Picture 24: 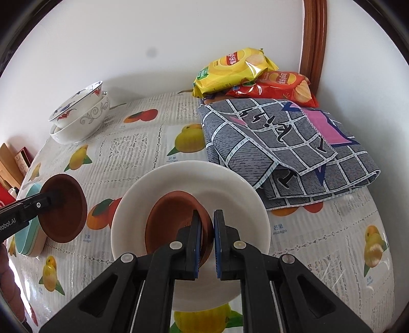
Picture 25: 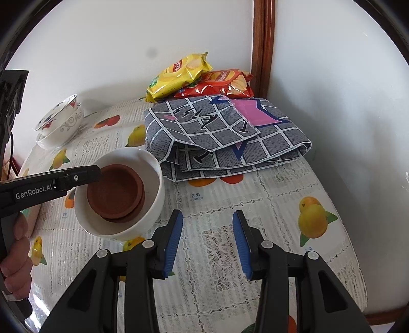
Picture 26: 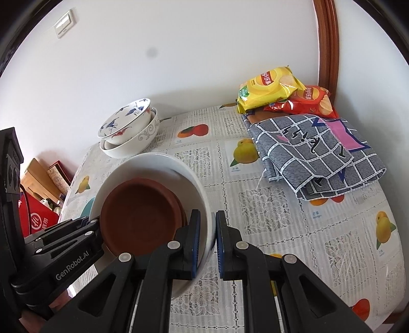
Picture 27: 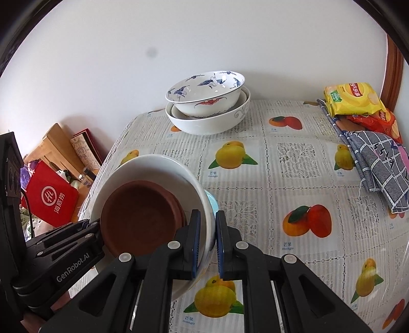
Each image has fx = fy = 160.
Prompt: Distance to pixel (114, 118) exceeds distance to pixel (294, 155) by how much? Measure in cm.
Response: 25.8 centimetres

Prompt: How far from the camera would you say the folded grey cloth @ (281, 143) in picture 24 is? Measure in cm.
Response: 19.3 centimetres

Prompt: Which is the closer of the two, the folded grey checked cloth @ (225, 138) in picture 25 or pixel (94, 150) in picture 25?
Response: the folded grey checked cloth @ (225, 138) in picture 25

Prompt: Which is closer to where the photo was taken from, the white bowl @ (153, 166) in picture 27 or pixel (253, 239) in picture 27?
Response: the white bowl @ (153, 166) in picture 27

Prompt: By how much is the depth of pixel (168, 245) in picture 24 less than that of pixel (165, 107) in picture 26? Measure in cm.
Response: 40.4 centimetres

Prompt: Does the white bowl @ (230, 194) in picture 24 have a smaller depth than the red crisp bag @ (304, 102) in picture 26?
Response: yes

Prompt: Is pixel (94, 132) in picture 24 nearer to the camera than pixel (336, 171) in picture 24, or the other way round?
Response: pixel (336, 171) in picture 24

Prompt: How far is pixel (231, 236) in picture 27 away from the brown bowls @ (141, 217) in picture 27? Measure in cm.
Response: 8.2 centimetres

